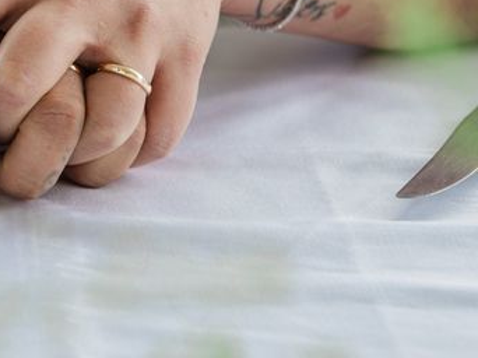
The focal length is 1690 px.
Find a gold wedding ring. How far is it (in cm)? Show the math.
Pixel: (126, 74)
Edges: (99, 65), (151, 86)
Size in pixels = √((151 - 99)² + (86 - 65)²) = 56 px
True size ≈ 2.1 cm
Depth = focal length · true size / size in pixels = 1690 · 2.1 / 56 = 63.4 cm
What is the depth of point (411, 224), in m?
0.62
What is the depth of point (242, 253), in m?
0.60
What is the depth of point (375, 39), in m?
0.76
